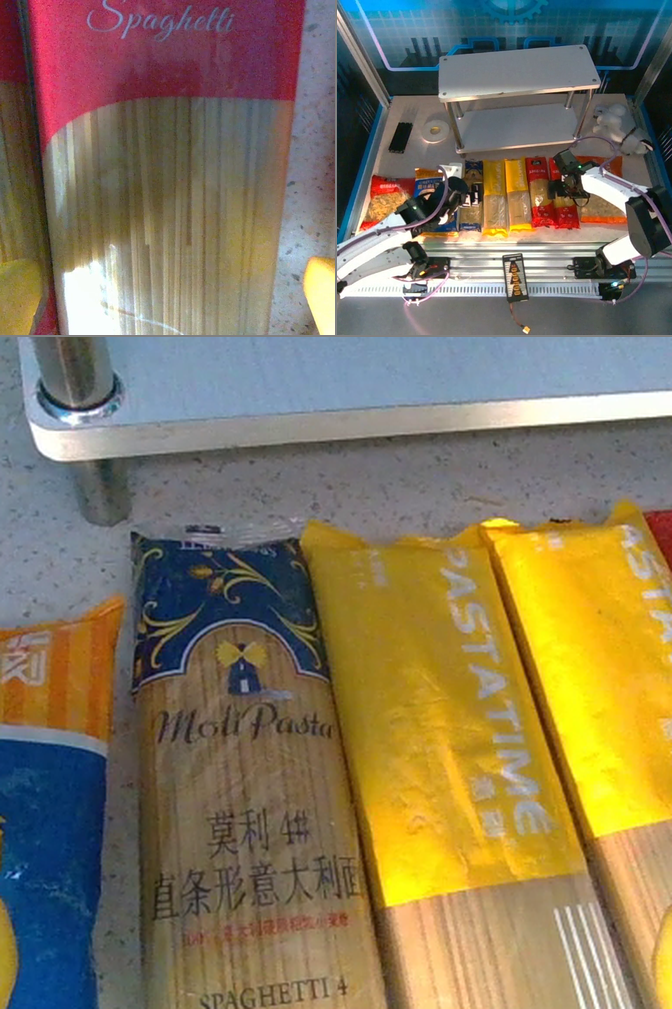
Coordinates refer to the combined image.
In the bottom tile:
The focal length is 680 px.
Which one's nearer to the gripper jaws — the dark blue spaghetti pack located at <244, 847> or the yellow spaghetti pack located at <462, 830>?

dark blue spaghetti pack

